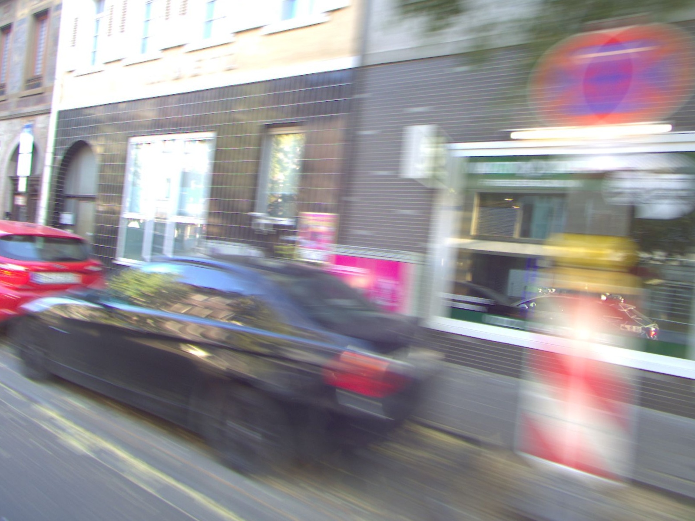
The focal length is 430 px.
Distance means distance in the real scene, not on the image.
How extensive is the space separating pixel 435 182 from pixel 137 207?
7.55 metres

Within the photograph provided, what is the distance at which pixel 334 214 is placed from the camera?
738 centimetres

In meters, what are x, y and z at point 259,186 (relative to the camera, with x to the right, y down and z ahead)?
(-1.75, -1.40, 8.53)

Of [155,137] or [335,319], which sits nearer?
[335,319]

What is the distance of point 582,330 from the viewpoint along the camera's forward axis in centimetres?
234

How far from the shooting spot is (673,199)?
505 centimetres

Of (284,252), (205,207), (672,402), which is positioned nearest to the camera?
(672,402)

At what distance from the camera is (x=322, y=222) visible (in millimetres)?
7530

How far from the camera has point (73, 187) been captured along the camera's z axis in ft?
40.8

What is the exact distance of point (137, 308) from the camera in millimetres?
3529

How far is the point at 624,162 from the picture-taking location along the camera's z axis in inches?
100

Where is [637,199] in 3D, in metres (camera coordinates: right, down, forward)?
(3.54, -0.71, 5.25)

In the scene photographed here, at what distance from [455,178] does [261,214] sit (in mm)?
3997

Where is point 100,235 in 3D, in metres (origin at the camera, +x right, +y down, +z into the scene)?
(-6.32, -0.60, 10.96)

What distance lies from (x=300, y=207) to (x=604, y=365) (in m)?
6.14

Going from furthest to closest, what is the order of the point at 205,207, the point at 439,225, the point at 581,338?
the point at 205,207, the point at 439,225, the point at 581,338

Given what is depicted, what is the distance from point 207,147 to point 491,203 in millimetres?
7898

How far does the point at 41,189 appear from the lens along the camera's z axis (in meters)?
12.7

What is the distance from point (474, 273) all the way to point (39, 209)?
13252mm

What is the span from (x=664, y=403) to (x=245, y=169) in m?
7.52

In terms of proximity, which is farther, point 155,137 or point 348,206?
point 155,137

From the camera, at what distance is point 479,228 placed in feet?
44.7
